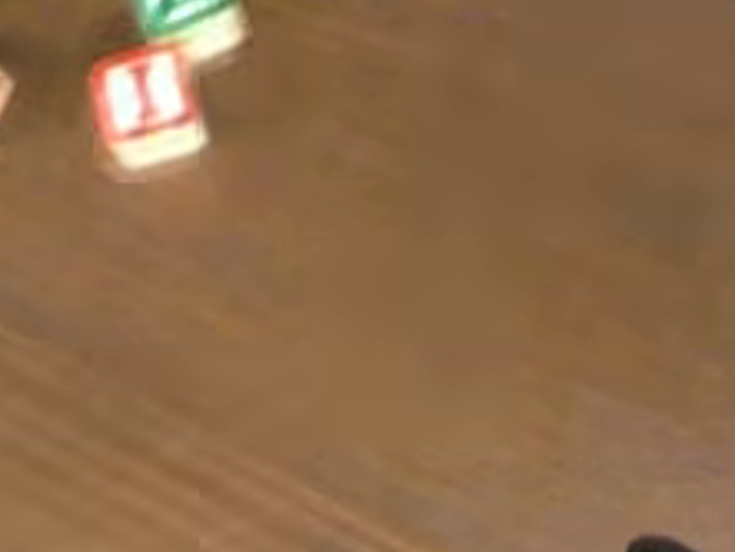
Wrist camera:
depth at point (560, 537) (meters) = 0.358
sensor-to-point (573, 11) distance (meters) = 0.385
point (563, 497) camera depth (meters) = 0.360
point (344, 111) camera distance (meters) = 0.379
